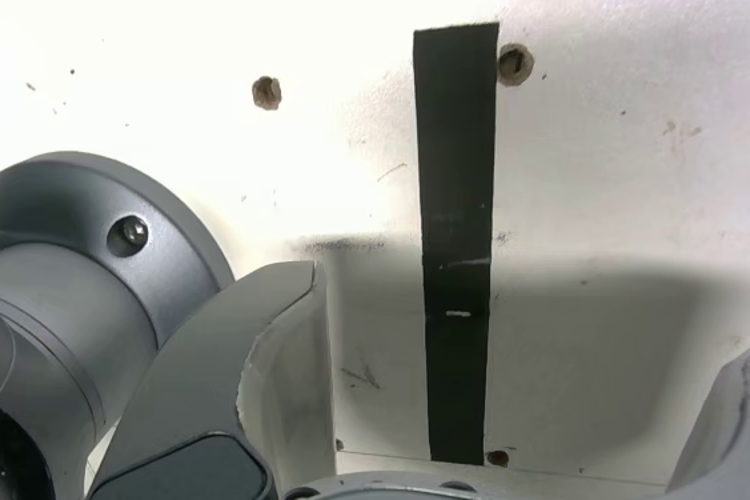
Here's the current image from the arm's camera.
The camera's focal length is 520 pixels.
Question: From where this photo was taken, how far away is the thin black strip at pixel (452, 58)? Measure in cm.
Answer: around 12.7 cm

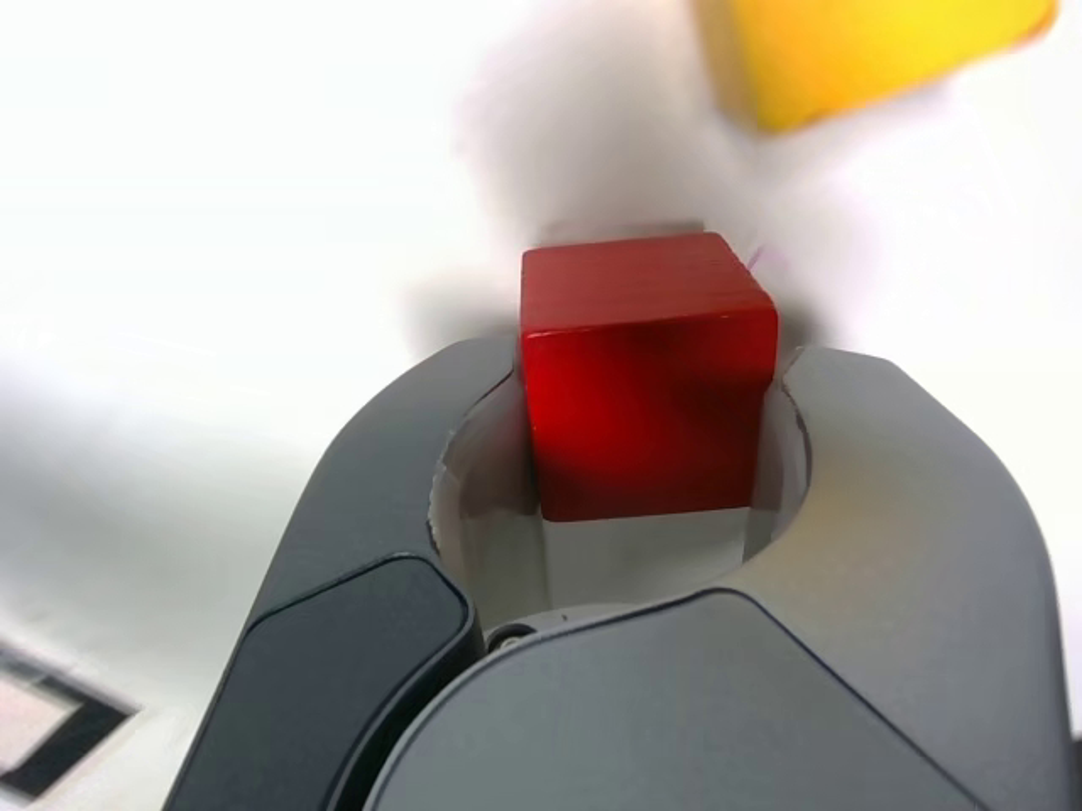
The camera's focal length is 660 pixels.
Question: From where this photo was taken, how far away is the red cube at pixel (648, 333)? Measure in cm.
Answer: around 9.9 cm

